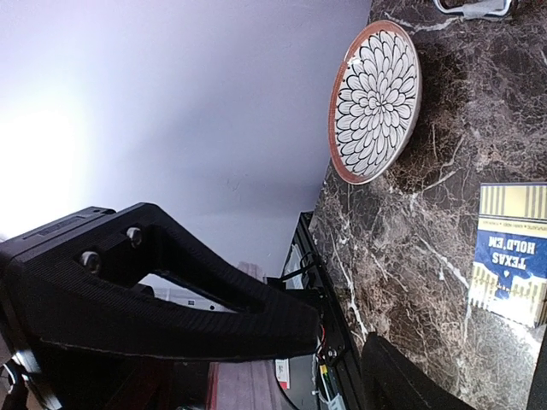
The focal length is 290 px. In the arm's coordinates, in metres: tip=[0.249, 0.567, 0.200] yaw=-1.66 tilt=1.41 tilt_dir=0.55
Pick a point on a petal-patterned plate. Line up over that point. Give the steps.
Petal-patterned plate: pixel (377, 91)
Spot straight below the gripper: (515, 315)
Error right in the image ≈ -0.088 m
Error up in the image ≈ 0.286 m
Image right, in the arm's axes = (cos(yaw), sin(yaw)) = (cos(-1.66), sin(-1.66)) = (-0.089, -0.996)
Image up, in the arm's axes = (-sin(yaw), cos(yaw)) = (0.996, -0.089)
Move = error right × image right + error up × image up = -0.088 × (-0.089, -0.996) + 0.286 × (0.996, -0.089) = (0.293, 0.062) m
New position = tip + move = (0.249, 0.567) + (0.293, 0.062) = (0.542, 0.629) m
Distance to move = √(0.293² + 0.062²) = 0.299 m
Already lined up (within 0.02 m)? 0.299 ≥ 0.02, so no
